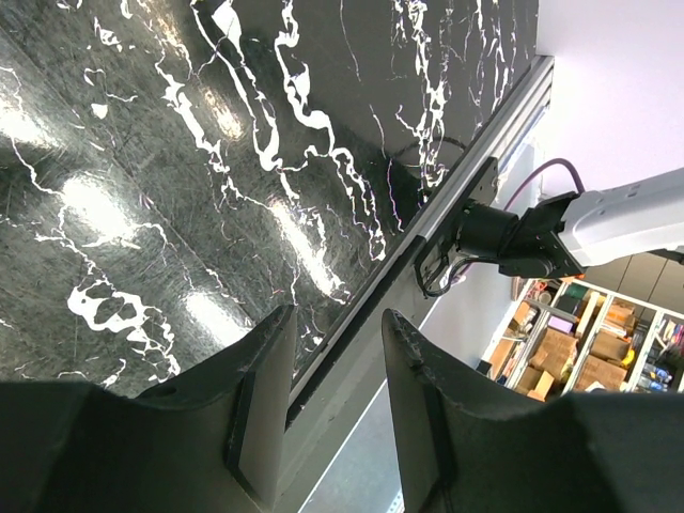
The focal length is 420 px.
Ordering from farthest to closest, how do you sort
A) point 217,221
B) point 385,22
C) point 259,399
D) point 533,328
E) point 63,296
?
point 533,328 → point 385,22 → point 217,221 → point 63,296 → point 259,399

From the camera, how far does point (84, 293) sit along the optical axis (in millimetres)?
200

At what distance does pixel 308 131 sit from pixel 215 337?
0.151 m

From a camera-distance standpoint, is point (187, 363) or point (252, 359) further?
point (187, 363)

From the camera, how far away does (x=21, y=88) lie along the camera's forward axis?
0.157 meters

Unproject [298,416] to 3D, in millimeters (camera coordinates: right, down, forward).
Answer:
(-42, 146, 388)

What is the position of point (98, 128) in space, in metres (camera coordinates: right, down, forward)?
(-0.108, -0.058, 0.181)

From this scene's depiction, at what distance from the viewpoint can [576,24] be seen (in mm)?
567

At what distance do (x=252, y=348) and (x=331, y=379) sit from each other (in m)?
0.330

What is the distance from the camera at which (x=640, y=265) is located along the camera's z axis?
4.089m

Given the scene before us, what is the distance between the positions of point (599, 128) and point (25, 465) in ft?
2.619

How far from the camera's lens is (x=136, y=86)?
18.7 centimetres

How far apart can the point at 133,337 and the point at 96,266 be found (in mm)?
48

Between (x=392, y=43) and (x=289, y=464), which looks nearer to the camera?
(x=392, y=43)

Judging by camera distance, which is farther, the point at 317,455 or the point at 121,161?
the point at 317,455

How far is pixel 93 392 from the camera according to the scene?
36 millimetres

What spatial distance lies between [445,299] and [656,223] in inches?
11.00

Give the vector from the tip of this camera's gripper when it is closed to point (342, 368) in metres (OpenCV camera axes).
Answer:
(0.001, 0.090, 0.273)

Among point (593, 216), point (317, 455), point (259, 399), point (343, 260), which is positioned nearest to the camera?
point (259, 399)

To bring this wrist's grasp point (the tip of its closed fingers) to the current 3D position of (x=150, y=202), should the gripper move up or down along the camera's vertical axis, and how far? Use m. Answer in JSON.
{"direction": "up", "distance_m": 0.049}

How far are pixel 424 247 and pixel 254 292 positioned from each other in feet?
0.792

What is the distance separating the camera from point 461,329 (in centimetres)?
70.0

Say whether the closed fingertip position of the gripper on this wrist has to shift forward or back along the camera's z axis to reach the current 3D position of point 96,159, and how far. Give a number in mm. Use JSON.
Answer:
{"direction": "forward", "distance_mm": 35}

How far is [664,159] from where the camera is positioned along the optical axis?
2.083ft

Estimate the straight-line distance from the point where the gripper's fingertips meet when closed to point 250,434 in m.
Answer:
0.074

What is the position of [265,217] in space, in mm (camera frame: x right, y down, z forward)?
(-52, -29, 276)

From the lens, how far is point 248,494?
78 mm
